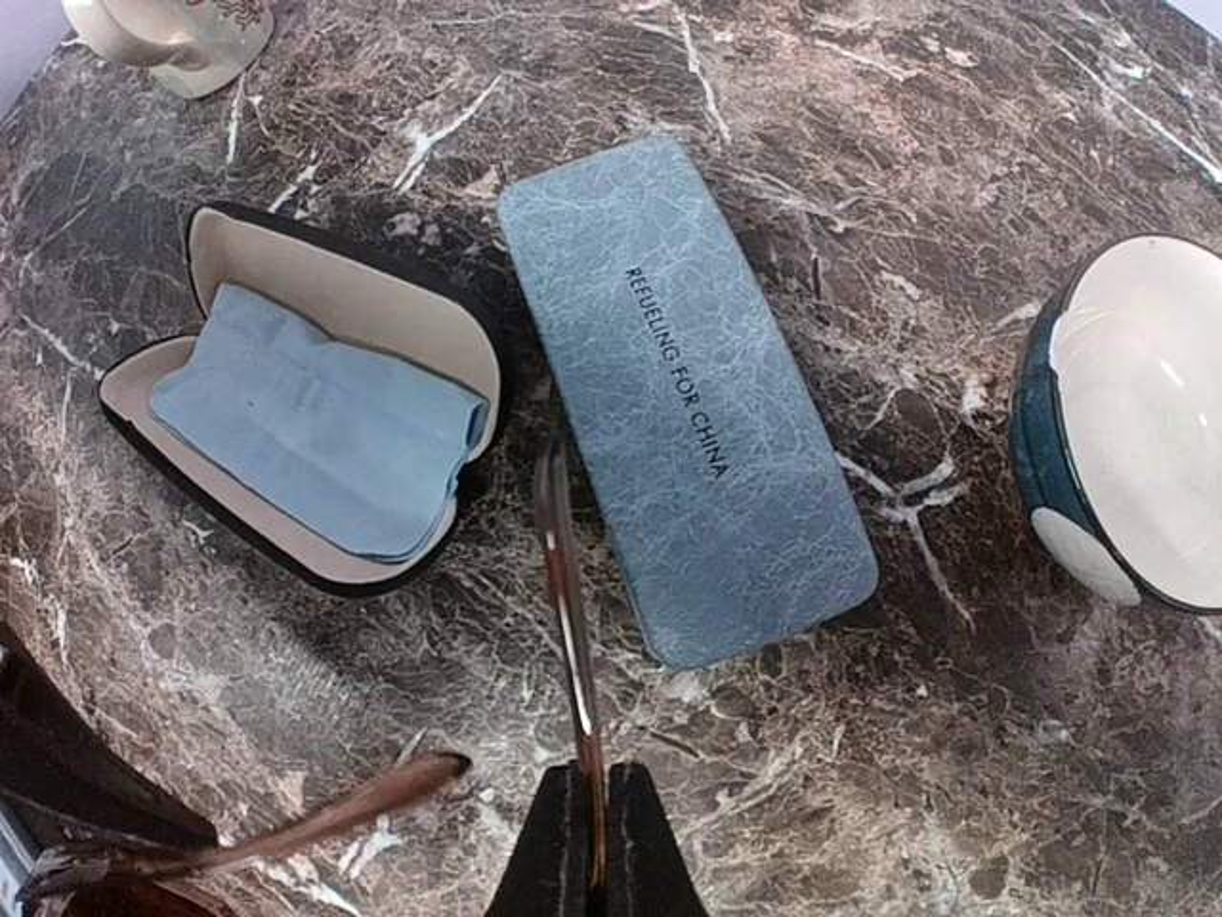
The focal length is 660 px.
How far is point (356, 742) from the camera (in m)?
0.21
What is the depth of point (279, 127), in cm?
27.2
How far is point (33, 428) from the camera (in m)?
0.27
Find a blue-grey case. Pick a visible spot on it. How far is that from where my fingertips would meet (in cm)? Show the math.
Where the fingertips would meet: pixel (595, 792), depth ≈ 9.4 cm
Blue-grey case: pixel (722, 495), depth ≈ 17.2 cm
Ahead = object depth - fingertip depth = 17.2 - 9.4 = 7.8 cm
Right of the fingertips ≈ 3.4 cm
Down from the fingertips ≈ -4.2 cm
Straight-line distance = √(ahead² + right² + down²) = √(7.8² + 3.4² + (-4.2)²) = 9.5 cm
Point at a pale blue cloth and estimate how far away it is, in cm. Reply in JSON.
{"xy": [346, 434], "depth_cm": 21.4}
